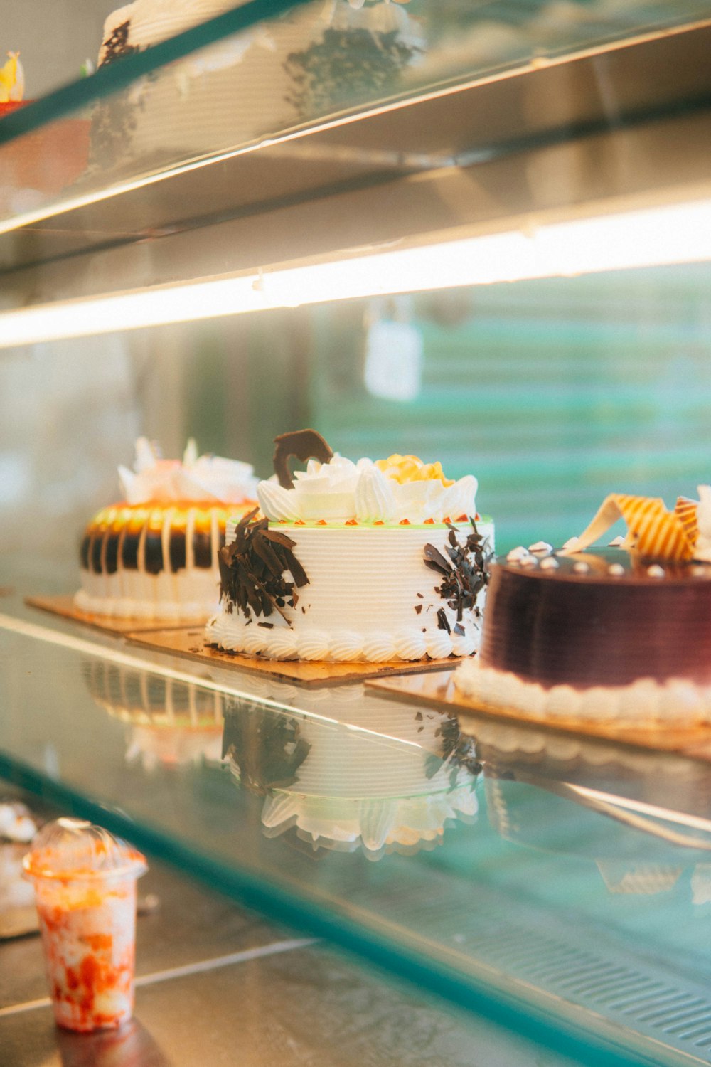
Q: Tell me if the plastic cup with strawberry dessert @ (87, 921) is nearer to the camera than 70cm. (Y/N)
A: N.
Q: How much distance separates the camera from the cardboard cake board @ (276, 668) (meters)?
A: I'd estimate 1.123m.
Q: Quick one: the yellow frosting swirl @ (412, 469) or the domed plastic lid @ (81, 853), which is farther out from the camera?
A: The domed plastic lid lies farther out.
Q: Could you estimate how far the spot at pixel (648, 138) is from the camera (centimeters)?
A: 82.3cm from the camera.
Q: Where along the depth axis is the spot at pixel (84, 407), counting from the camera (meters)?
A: Somewhere near 1.739m.
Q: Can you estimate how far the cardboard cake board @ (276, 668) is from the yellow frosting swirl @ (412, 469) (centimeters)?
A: Approximately 18.5cm.
